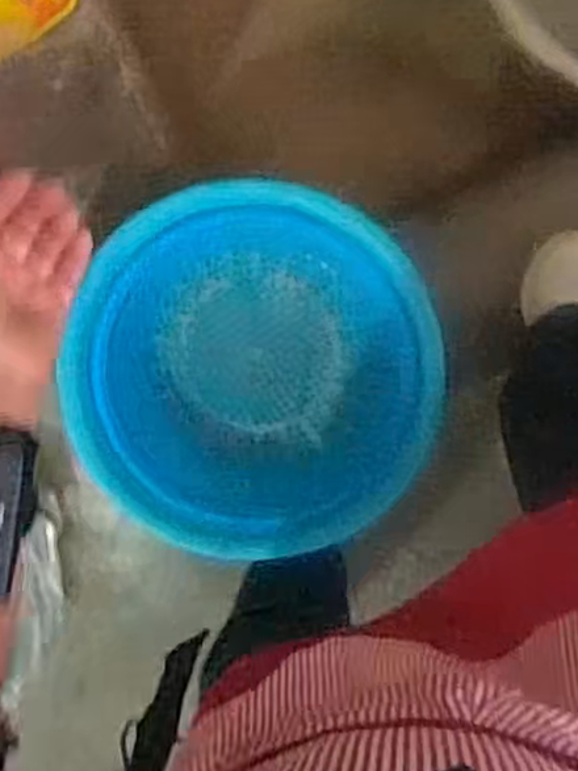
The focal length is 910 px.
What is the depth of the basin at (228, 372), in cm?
97.0
